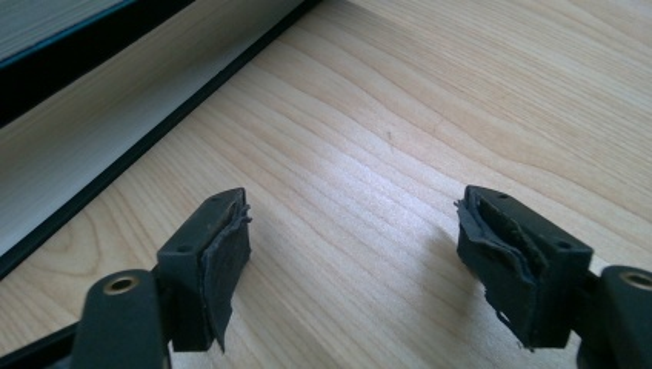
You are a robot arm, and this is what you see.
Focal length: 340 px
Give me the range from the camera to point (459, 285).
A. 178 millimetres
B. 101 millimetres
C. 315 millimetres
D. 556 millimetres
B
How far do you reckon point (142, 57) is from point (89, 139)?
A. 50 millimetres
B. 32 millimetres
B
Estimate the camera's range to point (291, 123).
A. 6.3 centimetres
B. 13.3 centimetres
B
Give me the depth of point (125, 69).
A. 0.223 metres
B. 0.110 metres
B
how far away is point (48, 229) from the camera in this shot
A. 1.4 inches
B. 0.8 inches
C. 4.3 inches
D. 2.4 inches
C
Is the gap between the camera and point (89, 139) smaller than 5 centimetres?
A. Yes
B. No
B
